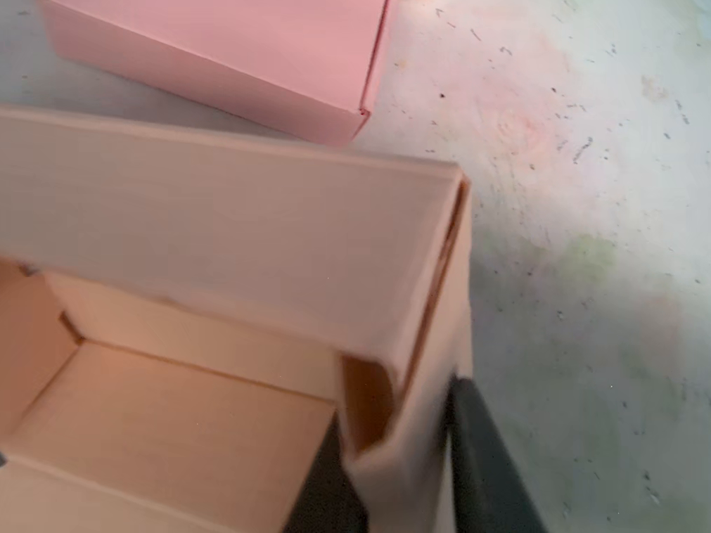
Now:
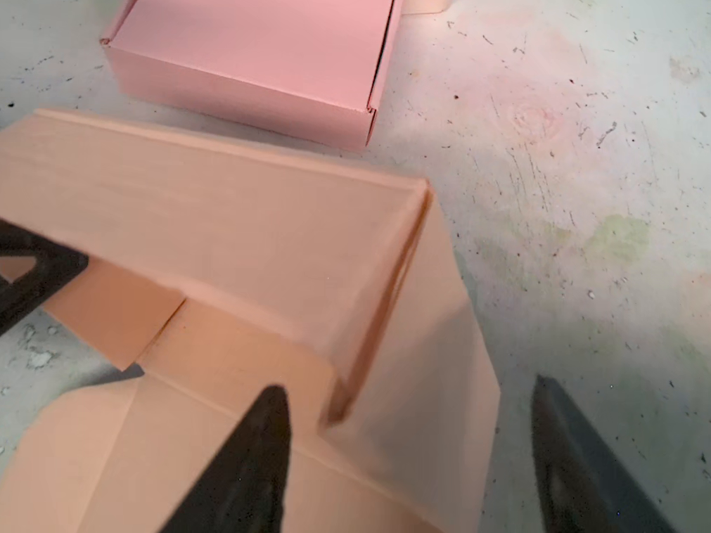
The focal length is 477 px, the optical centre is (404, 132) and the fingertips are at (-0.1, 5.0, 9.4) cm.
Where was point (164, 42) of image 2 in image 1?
[117, 0]
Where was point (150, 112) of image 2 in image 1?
[90, 80]
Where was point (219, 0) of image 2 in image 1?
out of view
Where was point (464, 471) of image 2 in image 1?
out of view
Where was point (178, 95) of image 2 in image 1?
[129, 65]
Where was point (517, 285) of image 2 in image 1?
[493, 305]
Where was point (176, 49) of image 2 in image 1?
[133, 12]
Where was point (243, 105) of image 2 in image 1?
[212, 86]
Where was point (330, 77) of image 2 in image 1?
[320, 68]
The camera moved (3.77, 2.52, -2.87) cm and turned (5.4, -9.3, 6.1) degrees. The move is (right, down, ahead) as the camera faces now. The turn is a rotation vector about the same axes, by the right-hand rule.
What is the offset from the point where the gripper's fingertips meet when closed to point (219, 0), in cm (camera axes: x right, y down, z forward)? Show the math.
Match in image 1: out of view, so can't triangulate
Estimated depth ≈ 28.4 cm
Right of the camera ≈ -11.0 cm
Down from the camera ≈ -7.4 cm
From the fingertips = (right, down, depth) - fingertips = (-11.0, -7.4, 28.4) - (-0.1, 5.0, 9.4) = (-10.9, -12.4, 19.0) cm
Would the fingertips close on that exact spot? no
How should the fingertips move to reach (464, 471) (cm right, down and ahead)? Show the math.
Match in image 1: out of view, so can't triangulate
Estimated depth ≈ 13.1 cm
Right of the camera ≈ 1.6 cm
Down from the camera ≈ 8.7 cm
From the fingertips = (right, down, depth) - fingertips = (1.6, 8.7, 13.1) - (-0.1, 5.0, 9.4) = (1.7, 3.7, 3.7) cm
Would the fingertips close on that exact spot? no
